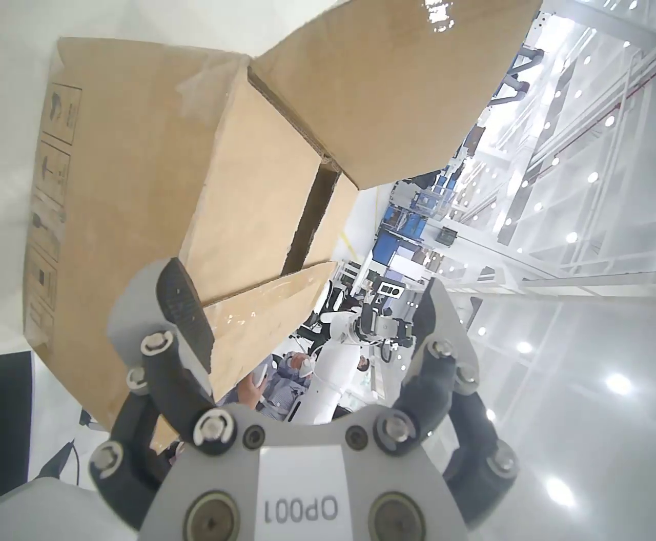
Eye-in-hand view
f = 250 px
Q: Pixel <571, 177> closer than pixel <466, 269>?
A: yes
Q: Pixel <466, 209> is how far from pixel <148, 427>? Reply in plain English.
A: In the real scene, pixel <148, 427> and pixel <466, 209> are separated by 9.34 metres, point to point.
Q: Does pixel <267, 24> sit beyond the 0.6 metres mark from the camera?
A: no
